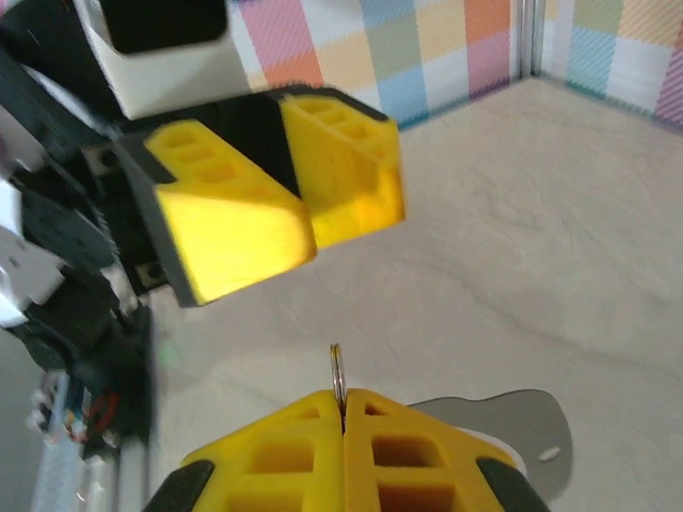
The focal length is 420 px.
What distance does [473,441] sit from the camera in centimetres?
6.7

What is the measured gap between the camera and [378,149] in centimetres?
12.1

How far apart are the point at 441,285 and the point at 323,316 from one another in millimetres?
134

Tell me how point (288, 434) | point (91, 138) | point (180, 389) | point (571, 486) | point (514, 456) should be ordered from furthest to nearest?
point (180, 389) → point (514, 456) → point (571, 486) → point (91, 138) → point (288, 434)

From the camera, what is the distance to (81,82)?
0.184 m

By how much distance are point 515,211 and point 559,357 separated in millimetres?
204

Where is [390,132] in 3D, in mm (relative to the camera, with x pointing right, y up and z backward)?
(17, 39, -131)

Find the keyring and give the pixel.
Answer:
(337,371)

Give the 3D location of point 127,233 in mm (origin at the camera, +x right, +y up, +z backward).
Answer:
(-75, 9, -150)

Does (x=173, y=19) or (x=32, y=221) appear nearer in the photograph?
(x=173, y=19)

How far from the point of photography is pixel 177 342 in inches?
19.79

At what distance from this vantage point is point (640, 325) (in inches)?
14.46

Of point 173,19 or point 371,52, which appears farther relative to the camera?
point 371,52

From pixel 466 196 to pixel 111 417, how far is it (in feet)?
1.601

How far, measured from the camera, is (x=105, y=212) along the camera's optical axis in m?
0.147

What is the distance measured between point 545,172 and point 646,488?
1.249 ft

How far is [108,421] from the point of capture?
42.4 cm

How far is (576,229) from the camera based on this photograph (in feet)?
1.524
